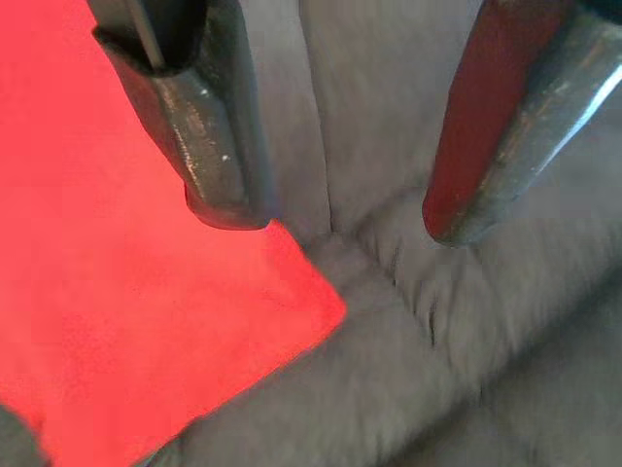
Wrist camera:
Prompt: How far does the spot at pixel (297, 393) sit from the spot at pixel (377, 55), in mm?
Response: 441 mm

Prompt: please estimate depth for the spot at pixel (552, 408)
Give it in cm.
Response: 49.9 cm

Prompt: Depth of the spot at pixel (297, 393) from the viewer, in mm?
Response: 511 mm

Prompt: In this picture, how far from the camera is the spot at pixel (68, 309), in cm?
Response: 29.1 cm

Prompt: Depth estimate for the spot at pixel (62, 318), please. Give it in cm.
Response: 29.1 cm

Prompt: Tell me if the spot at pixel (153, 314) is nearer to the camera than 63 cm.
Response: yep

